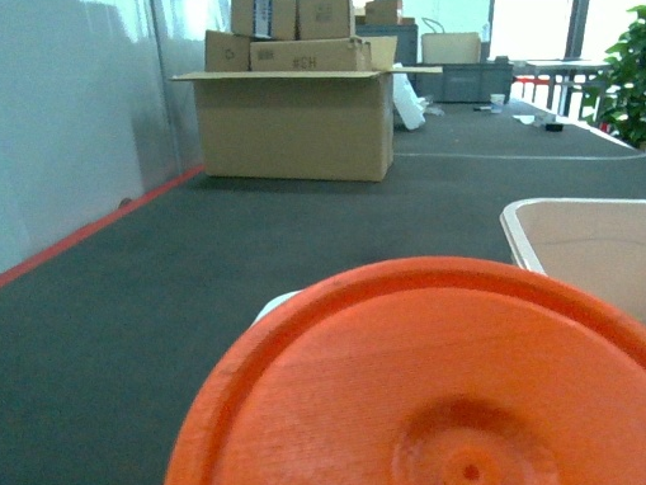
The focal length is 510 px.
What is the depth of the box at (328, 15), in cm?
116.8
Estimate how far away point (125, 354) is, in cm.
56.7
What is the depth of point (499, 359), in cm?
8.4
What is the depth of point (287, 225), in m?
0.962
